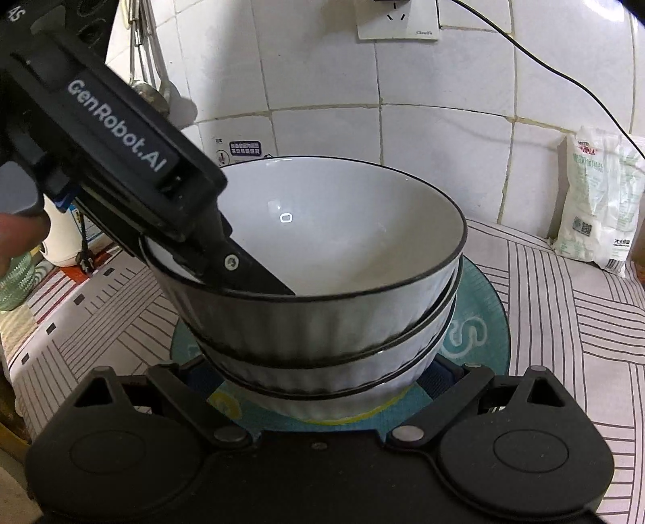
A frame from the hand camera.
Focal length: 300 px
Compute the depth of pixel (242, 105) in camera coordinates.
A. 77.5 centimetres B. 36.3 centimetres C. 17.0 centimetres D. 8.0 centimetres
B.
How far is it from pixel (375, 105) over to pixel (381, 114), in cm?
1.2 centimetres
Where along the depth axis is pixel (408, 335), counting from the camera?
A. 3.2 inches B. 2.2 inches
A.
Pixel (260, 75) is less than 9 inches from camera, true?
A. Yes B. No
B.
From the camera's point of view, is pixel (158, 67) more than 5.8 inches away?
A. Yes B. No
A.
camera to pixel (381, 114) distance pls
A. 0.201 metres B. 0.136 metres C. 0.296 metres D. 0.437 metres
C.
